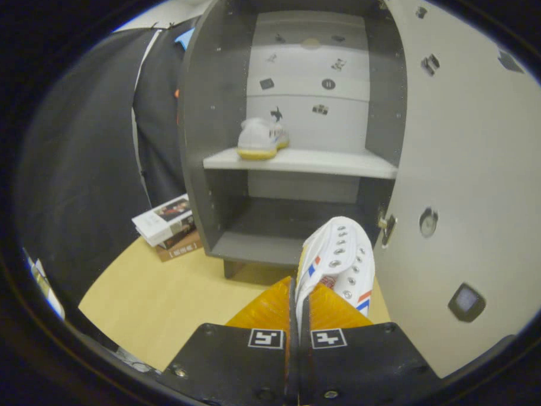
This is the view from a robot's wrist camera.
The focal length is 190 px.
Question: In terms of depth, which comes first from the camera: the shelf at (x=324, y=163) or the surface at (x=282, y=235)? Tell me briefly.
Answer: Looks like the shelf at (x=324, y=163).

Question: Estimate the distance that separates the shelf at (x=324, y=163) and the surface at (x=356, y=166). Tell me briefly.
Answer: Roughly 53 millimetres in a straight line.

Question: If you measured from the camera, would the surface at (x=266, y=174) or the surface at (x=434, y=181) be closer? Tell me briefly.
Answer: The surface at (x=434, y=181) is nearer the lens.

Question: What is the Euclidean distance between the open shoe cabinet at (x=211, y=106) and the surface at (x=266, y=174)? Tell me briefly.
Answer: I'd say 308 millimetres.

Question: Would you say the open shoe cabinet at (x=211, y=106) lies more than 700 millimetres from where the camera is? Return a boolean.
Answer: false

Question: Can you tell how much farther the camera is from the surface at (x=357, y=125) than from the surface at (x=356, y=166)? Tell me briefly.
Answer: by 164 millimetres

